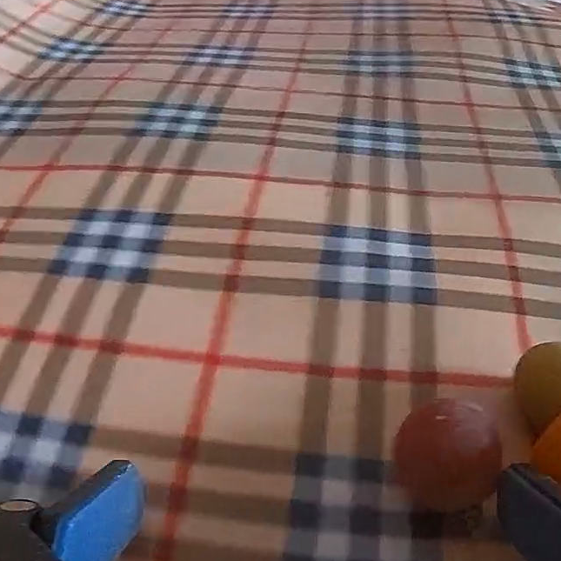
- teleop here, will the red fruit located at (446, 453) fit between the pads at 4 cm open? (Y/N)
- Y
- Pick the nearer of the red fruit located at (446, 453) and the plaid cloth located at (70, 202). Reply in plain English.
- Between the plaid cloth located at (70, 202) and the red fruit located at (446, 453), the nearer to the camera turns out to be the red fruit.
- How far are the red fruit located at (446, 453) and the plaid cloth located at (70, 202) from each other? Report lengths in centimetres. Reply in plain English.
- The straight-line distance between the red fruit located at (446, 453) and the plaid cloth located at (70, 202) is 18.4 cm.
